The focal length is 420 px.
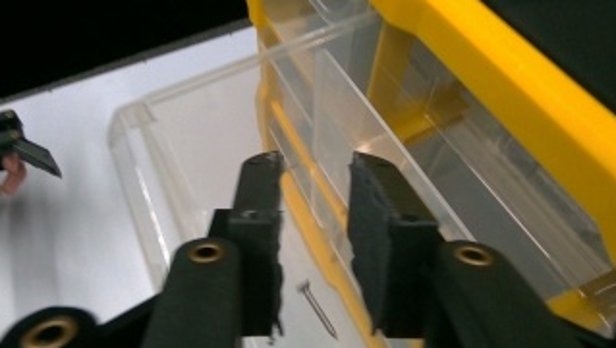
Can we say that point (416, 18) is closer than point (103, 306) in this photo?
Yes

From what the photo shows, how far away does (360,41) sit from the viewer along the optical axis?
16.6 cm

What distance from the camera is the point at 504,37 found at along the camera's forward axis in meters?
0.120

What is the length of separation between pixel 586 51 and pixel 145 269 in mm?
389

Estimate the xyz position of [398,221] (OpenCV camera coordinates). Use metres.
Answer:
(0.016, 0.008, 0.075)

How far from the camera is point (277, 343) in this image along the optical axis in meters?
0.373

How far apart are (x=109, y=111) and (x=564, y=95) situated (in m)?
0.504

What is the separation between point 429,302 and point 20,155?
36.9cm

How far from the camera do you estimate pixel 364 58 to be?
178 mm

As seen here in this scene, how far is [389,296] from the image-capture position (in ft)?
0.262

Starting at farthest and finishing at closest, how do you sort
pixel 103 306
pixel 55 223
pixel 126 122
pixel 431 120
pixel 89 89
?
pixel 89 89, pixel 55 223, pixel 103 306, pixel 431 120, pixel 126 122

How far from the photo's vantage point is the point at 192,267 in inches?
2.57

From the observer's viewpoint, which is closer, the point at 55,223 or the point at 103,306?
the point at 103,306

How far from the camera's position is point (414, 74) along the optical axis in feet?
0.656

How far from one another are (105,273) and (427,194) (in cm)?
38.4

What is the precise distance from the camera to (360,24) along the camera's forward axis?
0.157m

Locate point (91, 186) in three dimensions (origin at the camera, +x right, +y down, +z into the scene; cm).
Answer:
(-23.9, 1.4, 44.7)

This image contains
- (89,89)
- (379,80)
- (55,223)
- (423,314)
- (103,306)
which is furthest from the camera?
(89,89)

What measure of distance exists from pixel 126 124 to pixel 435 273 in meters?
0.104

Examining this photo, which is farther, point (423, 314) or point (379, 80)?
point (379, 80)

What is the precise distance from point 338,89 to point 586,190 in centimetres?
7.8

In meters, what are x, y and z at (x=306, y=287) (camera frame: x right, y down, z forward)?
(-0.002, 0.105, 0.398)

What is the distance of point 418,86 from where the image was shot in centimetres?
21.0
